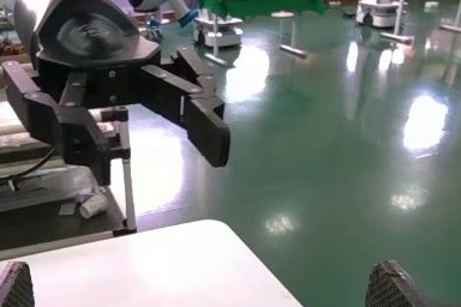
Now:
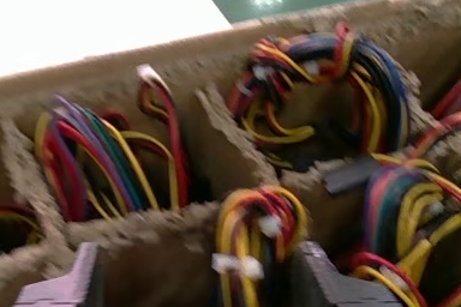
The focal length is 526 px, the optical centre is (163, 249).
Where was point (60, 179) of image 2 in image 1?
out of view
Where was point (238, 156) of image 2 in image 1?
out of view
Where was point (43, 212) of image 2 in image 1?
out of view
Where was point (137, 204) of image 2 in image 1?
out of view
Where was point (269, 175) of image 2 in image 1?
out of view
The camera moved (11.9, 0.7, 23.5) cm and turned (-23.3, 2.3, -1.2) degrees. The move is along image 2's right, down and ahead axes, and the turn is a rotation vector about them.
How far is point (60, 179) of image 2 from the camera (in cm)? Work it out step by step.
In image 1: out of view, so can't triangulate
Estimated depth ~ 22.0 cm
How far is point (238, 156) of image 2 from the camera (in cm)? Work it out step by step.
In image 1: out of view, so can't triangulate
Estimated depth ~ 23.3 cm
